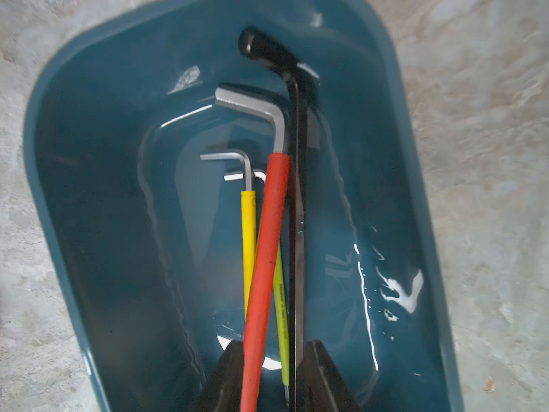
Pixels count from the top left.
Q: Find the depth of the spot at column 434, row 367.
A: 103 millimeters, roughly.
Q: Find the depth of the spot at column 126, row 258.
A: 149 millimeters, roughly.
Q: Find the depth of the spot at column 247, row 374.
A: 138 millimeters, roughly.
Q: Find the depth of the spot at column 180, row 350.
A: 168 millimeters, roughly.
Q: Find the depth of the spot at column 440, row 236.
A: 158 millimeters, roughly.
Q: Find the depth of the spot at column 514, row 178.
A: 153 millimeters, roughly.
